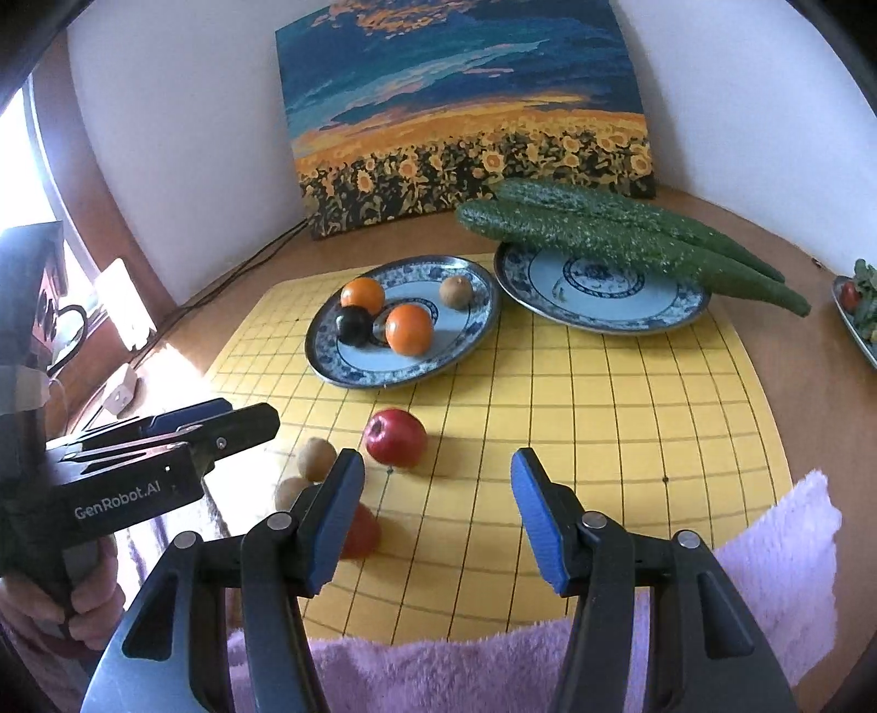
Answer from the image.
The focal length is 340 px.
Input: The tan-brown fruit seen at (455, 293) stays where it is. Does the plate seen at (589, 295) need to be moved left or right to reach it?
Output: Left.
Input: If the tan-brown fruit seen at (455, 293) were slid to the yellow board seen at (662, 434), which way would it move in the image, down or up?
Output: Down.
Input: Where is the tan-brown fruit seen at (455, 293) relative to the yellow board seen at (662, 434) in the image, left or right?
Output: Left.
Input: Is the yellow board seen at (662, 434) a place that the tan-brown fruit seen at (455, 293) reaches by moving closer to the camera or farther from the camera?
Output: Closer.
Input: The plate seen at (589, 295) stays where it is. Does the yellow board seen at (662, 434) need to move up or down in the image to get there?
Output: Up.
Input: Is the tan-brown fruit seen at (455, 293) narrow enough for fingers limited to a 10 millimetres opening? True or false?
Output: False.
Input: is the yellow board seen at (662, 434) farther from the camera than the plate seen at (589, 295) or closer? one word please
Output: Closer.
